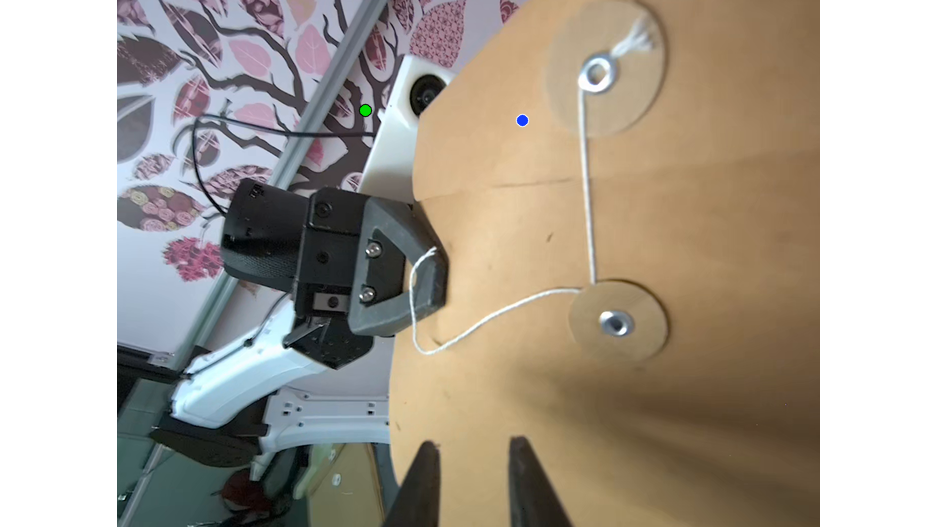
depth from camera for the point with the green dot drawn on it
It's about 63.3 cm away.
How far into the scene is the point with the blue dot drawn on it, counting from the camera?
Approximately 9.1 cm.
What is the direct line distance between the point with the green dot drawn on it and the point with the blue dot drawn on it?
Looks like 62.2 cm.
